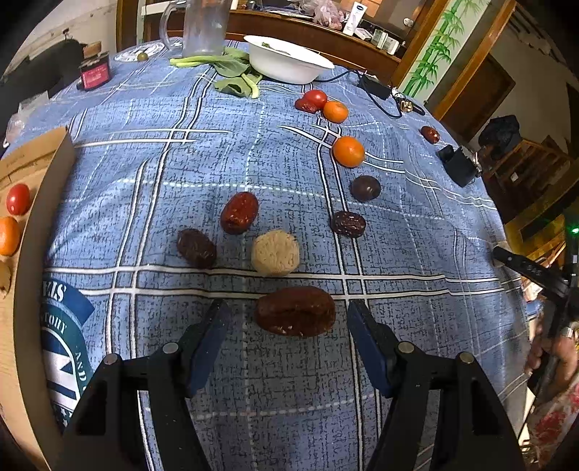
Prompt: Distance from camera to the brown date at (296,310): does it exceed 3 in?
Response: Yes.

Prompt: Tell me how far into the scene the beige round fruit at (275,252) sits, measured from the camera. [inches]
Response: 5 in.

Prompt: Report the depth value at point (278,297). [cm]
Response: 12 cm.

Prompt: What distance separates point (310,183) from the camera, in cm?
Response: 19 cm.

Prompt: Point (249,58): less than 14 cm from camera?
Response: No.

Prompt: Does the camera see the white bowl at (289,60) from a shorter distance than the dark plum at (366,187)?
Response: No.

